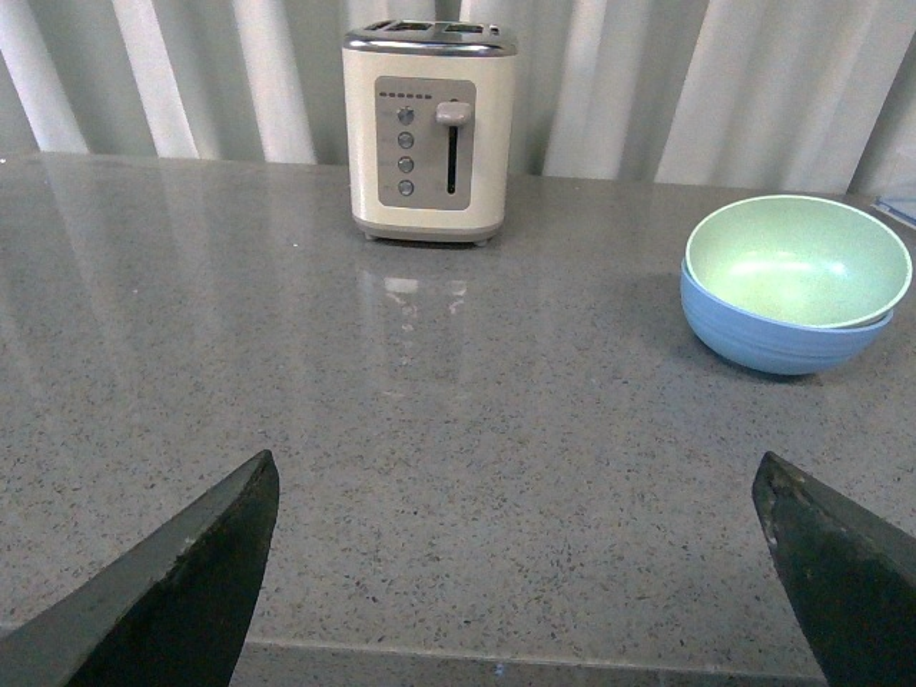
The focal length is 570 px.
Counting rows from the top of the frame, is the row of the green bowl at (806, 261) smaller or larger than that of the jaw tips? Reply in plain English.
The row number is smaller for the green bowl at (806, 261).

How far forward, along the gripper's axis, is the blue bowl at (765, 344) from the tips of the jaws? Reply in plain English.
Only counting the approach direction, the blue bowl at (765, 344) is forward of the fingertip plane by 22.7 cm.

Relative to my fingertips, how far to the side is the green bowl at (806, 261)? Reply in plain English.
Lining my fingers up with the green bowl at (806, 261) takes a sideways move of 25.1 cm right.

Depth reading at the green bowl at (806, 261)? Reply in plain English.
The depth of the green bowl at (806, 261) is 42.1 cm.

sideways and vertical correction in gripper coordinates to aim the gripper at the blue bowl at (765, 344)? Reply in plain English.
To center the blue bowl at (765, 344) on the tool axis, the gripper moves 18.0 cm right and 10.1 cm down.

